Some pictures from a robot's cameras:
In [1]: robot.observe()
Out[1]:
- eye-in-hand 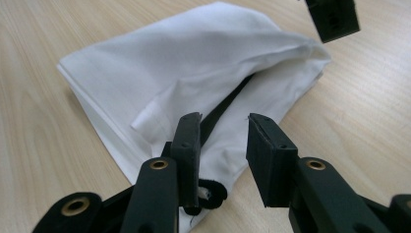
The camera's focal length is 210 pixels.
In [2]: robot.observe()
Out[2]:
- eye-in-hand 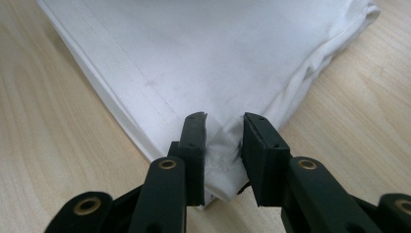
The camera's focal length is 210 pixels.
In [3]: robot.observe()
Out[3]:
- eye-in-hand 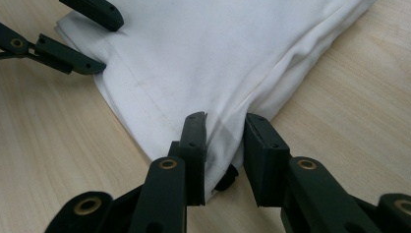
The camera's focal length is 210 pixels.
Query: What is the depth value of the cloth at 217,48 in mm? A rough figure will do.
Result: Approx. 136 millimetres.
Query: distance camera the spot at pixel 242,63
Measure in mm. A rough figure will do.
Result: Approx. 121 millimetres.
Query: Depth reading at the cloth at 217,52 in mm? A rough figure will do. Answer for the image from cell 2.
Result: Approx. 135 millimetres.
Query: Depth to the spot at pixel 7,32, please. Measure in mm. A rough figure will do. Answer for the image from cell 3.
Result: Approx. 119 millimetres.
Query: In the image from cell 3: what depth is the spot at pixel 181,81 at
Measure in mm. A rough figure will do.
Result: Approx. 129 millimetres.
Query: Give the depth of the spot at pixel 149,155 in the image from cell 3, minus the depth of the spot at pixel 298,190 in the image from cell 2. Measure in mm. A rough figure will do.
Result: 45 millimetres.
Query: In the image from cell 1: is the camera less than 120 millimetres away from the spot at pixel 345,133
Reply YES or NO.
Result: NO.
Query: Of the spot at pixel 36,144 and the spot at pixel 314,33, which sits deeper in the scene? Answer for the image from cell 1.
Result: The spot at pixel 314,33.
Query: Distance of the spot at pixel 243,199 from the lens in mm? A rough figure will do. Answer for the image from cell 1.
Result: Approx. 140 millimetres.
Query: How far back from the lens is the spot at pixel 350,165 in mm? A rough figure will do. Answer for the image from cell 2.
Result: Approx. 122 millimetres.
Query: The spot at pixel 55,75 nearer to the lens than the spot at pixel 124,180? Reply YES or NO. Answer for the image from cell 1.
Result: NO.
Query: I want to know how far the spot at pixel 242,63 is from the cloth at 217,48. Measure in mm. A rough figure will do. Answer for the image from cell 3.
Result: Approx. 24 millimetres.
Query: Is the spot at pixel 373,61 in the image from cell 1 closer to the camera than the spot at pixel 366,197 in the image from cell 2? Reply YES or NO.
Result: NO.
